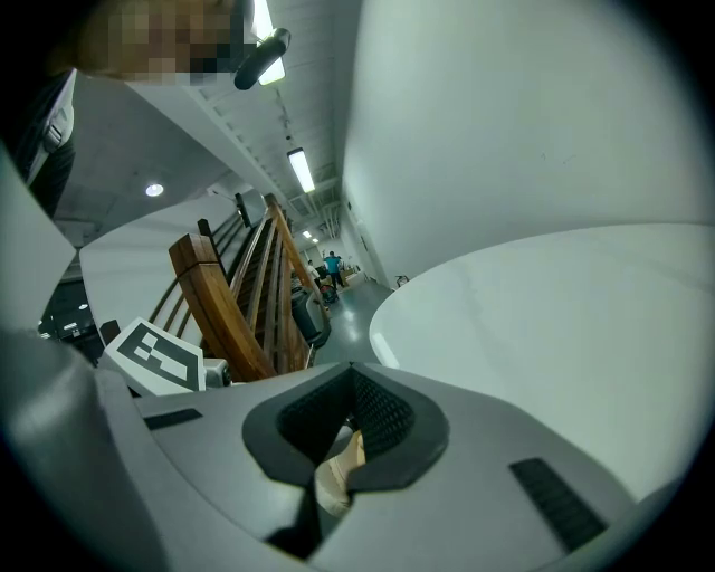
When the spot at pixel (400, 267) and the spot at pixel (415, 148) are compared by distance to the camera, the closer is the spot at pixel (415, 148).
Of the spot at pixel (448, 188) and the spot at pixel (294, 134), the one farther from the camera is the spot at pixel (294, 134).
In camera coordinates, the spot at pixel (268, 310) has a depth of 1177 millimetres.
